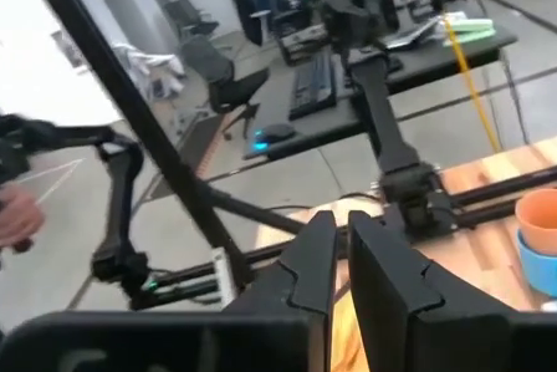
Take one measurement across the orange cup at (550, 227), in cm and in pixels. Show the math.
Actual size ~ 9.0 cm
Opposite edges: (550, 188), (550, 255)
Size in the image = 255 - 188 = 67 px
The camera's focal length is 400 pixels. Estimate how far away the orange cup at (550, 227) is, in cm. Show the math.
Distance from the camera = focal length * actual size / size in the image = 400 * 9.0 / 67 = 53.7 cm
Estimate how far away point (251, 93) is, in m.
3.407
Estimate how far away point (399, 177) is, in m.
0.712
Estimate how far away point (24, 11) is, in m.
4.014
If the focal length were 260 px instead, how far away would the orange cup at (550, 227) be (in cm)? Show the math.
Distance from the camera = focal length * actual size / size in the image = 260 * 9.0 / 67 = 34.9 cm
